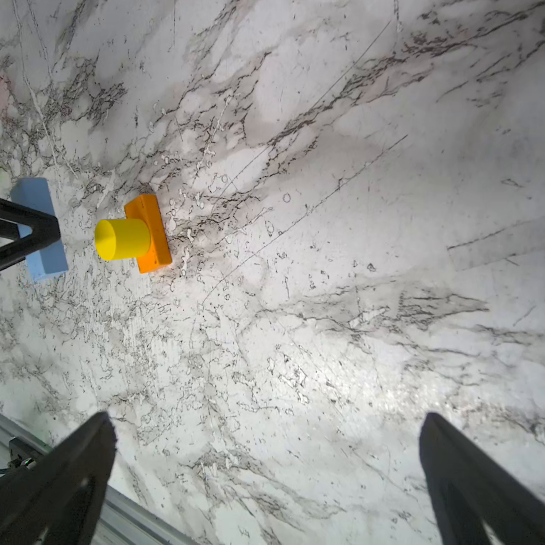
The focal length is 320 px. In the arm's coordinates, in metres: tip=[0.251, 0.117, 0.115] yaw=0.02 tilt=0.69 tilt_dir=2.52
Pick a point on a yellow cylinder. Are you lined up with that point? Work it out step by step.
Yellow cylinder: at (120, 236)
Spot straight below the gripper: (364, 334)
Gap right in the image ≈ -0.171 m
Gap up in the image ≈ 0.050 m
Image right, in the arm's axes = (cos(yaw), sin(yaw)) = (cos(0.02), sin(0.02)) = (1.000, 0.020)
Image up, in the arm's axes = (-sin(yaw), cos(yaw)) = (-0.020, 1.000)
Move = gap right * image right + gap up * image up = -0.171 * (1.000, 0.020) + 0.050 * (-0.020, 1.000) = (-0.172, 0.047) m
Goal = tip + move = (0.251, 0.117) + (-0.172, 0.047) = (0.079, 0.164) m
Distance to move = sqrt((-0.172)^2 + 0.047^2) = 0.178 m
Lined up (within 0.02 m)? 0.178 >= 0.02, so no
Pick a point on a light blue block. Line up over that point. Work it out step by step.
Light blue block: at (48, 264)
Spot straight below the gripper: (364, 334)
Gap right in the image ≈ -0.179 m
Gap up in the image ≈ 0.035 m
Image right, in the arm's axes = (cos(yaw), sin(yaw)) = (cos(0.02), sin(0.02)) = (1.000, 0.020)
Image up, in the arm's axes = (-sin(yaw), cos(yaw)) = (-0.020, 1.000)
Move = gap right * image right + gap up * image up = -0.179 * (1.000, 0.020) + 0.035 * (-0.020, 1.000) = (-0.180, 0.031) m
Goal = tip + move = (0.251, 0.117) + (-0.180, 0.031) = (0.071, 0.148) m
Distance to move = sqrt((-0.180)^2 + 0.031^2) = 0.183 m
Lined up before the move (within 0.02 m)? 0.183 >= 0.02, so no
